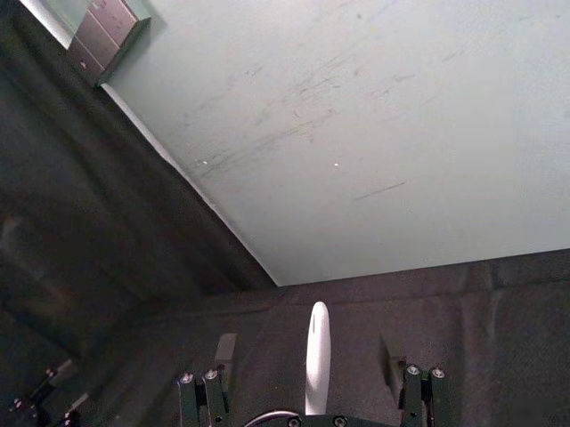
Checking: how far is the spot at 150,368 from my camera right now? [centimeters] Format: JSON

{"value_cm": 59.5}

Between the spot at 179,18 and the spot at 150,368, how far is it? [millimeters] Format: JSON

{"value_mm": 648}

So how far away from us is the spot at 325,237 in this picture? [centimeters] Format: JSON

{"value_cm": 88.1}

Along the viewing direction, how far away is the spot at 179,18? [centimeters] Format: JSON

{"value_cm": 67.1}

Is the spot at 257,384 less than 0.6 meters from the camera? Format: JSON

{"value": true}

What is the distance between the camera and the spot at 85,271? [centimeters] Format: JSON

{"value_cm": 87.3}

